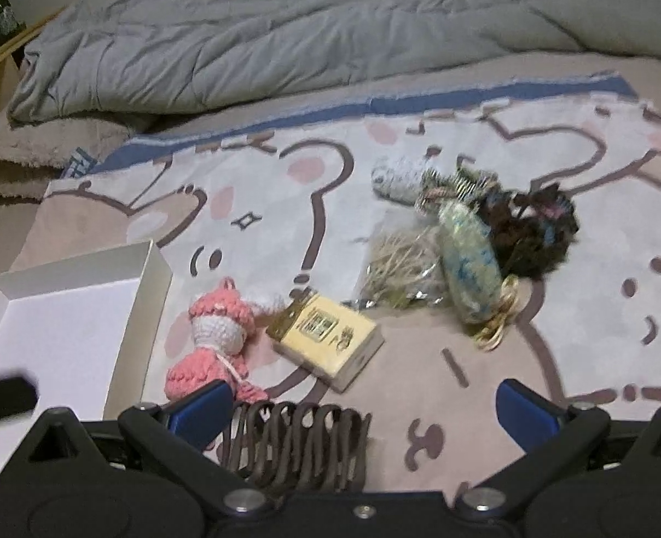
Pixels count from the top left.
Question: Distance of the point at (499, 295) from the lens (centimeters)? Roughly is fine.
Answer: 26

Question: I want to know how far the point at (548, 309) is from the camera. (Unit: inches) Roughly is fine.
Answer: 11

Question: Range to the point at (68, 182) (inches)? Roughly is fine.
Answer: 22

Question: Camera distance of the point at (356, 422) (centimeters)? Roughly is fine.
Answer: 24

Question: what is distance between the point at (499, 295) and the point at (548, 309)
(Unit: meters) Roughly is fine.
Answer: 0.06

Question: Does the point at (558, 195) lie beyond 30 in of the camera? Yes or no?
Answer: no

